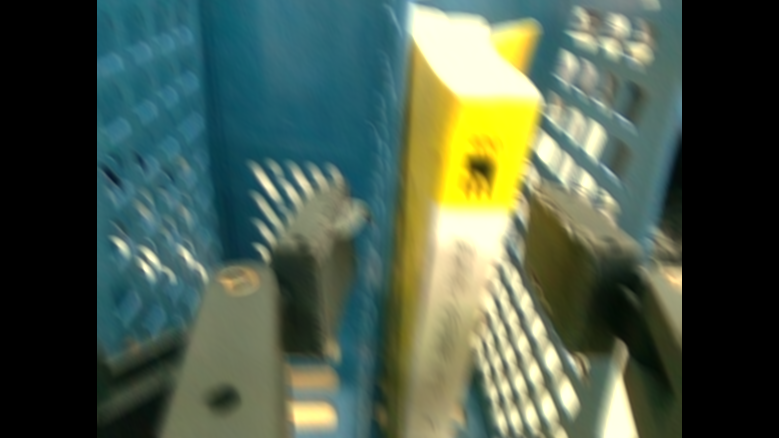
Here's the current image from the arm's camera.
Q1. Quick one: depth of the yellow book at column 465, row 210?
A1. 6.5cm

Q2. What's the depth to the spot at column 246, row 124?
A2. 20.5cm

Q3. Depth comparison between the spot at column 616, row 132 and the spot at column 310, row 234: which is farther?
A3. the spot at column 616, row 132

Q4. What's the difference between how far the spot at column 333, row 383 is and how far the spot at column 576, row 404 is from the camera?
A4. 11.2cm

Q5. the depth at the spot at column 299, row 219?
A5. 8.9cm

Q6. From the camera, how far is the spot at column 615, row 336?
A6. 7.9cm

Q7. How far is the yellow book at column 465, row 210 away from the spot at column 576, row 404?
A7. 12.8cm

